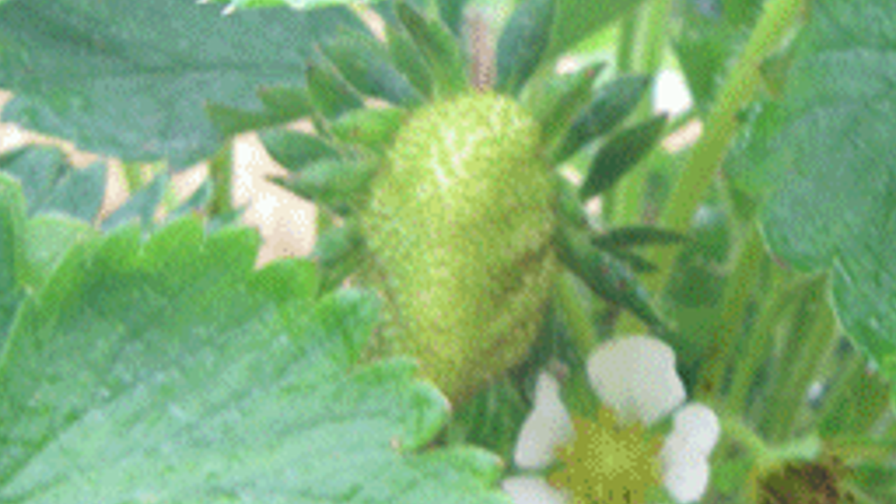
[INFO] the unripe green strawberry near (463, 239) long side (metres): 0.030
[INFO] the unripe green strawberry near (463, 239) est. width (metres): 0.019
[INFO] the white strawberry flower near (614, 460) depth value (metres): 0.244
